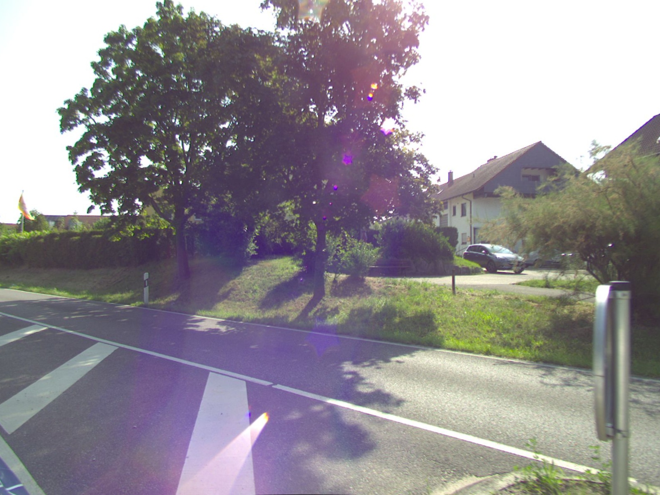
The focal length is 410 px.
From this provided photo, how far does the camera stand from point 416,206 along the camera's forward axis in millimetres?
10110

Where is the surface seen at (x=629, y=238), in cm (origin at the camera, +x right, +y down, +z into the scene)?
(559, -17, 803)

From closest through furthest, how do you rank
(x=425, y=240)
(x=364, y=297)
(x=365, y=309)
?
(x=365, y=309)
(x=364, y=297)
(x=425, y=240)

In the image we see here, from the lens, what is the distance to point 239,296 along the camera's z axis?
13.3 meters

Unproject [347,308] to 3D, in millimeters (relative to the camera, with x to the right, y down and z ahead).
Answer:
(466, 1537, 10761)

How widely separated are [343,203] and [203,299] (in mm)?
6080

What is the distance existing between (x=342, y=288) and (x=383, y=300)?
2055mm

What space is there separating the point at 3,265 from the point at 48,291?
61.4 ft

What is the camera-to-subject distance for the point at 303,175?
10309 millimetres

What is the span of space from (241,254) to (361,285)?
219 inches

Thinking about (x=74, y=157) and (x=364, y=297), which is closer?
(x=364, y=297)

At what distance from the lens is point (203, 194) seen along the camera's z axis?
13590 millimetres

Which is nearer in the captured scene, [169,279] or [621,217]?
[621,217]

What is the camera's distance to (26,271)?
28.4 meters

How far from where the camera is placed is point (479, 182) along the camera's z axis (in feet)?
130

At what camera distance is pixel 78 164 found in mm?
15250

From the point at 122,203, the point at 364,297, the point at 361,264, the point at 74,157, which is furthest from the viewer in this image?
the point at 122,203

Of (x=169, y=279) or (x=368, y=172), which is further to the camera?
(x=169, y=279)

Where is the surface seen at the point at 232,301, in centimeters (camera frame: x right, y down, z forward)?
(-313, 168, 1297)

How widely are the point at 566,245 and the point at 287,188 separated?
680cm

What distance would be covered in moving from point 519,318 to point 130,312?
392 inches

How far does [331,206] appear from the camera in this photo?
10636 millimetres

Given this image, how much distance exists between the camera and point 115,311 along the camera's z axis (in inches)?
462
